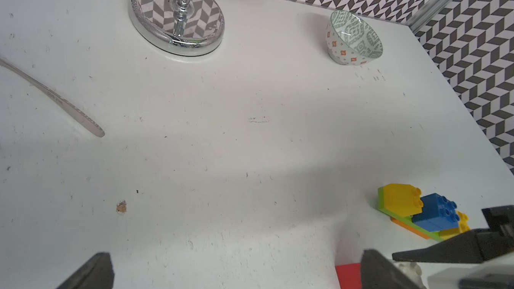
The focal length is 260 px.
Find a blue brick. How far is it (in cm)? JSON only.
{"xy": [439, 217], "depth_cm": 31.7}
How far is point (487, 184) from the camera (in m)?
0.48
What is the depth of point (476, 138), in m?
0.56
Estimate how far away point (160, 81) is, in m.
0.33
